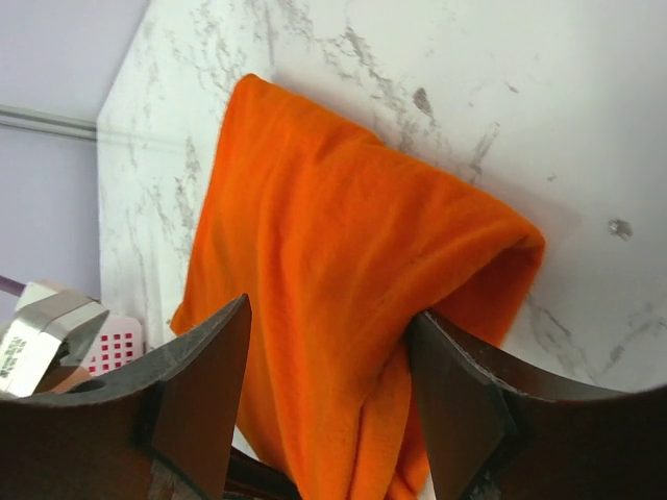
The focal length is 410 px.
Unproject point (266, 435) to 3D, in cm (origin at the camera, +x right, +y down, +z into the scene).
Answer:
(-3.7, 10.4, 22.9)

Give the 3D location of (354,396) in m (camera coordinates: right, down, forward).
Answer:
(0.009, 0.057, 0.159)

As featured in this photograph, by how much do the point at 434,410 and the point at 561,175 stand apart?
8.8 centimetres

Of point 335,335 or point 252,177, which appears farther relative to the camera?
point 252,177

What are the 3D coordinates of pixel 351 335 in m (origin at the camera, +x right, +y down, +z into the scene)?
(0.008, 0.033, 0.161)

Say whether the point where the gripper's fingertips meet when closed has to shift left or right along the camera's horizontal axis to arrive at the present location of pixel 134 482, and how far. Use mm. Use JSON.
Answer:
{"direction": "left", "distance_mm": 30}

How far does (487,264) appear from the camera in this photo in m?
0.143

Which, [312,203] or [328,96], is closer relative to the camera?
[312,203]

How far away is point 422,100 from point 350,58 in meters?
0.060

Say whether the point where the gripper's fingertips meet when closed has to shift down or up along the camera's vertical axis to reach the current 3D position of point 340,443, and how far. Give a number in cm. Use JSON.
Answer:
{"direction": "down", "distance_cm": 5.8}

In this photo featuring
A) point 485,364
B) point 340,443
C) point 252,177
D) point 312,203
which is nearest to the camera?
point 485,364

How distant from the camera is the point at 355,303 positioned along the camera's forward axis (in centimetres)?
16.2

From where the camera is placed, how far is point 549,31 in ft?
0.453

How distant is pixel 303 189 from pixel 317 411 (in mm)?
101

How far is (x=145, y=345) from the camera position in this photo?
491mm

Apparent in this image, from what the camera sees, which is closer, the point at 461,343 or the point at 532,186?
the point at 461,343

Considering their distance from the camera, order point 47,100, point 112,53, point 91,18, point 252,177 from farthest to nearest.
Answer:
1. point 47,100
2. point 112,53
3. point 91,18
4. point 252,177

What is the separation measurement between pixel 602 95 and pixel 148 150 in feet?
1.599

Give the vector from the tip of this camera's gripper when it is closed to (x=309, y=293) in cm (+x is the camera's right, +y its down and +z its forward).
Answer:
(-0.8, -0.2, 3.3)

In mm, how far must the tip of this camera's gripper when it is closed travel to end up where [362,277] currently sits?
22

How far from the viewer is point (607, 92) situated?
125 mm

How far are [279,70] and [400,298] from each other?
194mm

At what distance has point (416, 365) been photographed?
0.432 ft

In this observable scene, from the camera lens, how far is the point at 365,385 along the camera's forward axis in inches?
6.12

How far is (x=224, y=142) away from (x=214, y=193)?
0.035 metres

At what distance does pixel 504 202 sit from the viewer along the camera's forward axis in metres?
0.150

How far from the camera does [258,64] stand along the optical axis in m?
0.291
